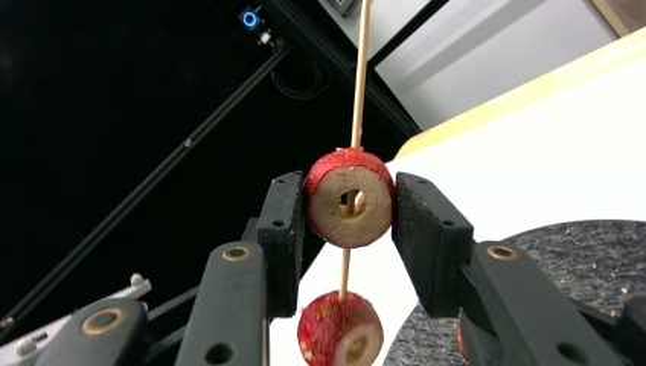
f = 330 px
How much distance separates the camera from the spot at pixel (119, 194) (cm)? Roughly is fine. Roughly 113cm
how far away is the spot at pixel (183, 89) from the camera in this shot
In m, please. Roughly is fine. Roughly 1.27m
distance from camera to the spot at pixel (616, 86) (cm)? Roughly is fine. Roughly 28cm
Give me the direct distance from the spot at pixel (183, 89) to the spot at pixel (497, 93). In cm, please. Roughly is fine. Roughly 133cm
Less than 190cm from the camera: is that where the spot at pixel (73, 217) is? Yes
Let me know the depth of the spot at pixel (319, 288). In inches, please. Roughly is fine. Roughly 19in
